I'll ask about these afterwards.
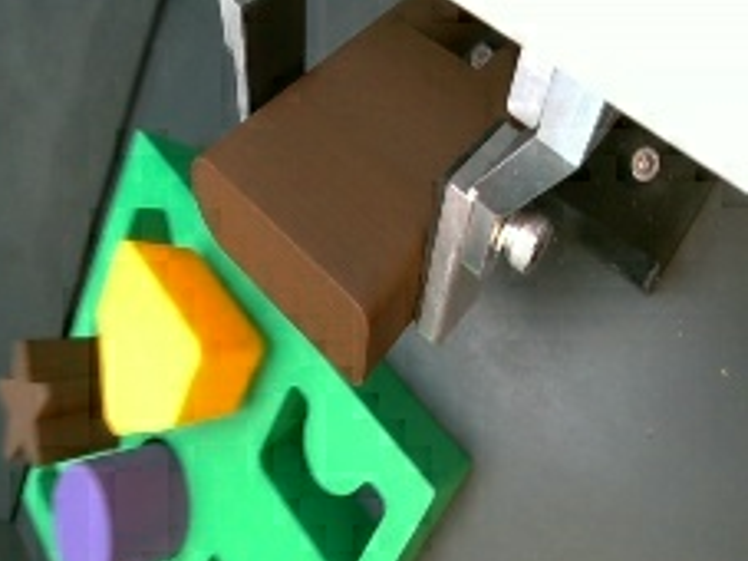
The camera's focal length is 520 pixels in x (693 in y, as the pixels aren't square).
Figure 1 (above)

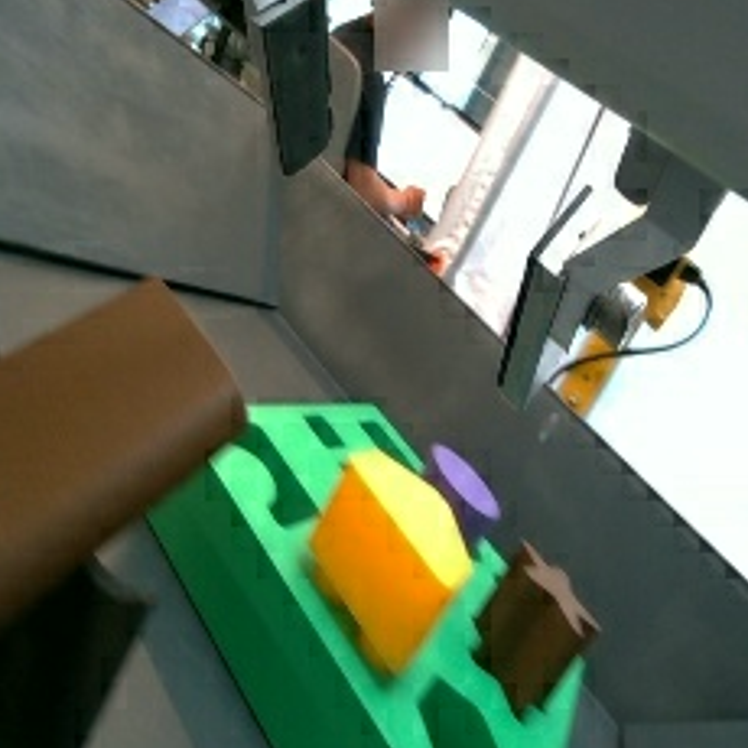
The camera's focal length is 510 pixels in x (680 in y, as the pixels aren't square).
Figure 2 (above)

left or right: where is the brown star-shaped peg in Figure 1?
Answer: left
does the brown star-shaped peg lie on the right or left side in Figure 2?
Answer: right
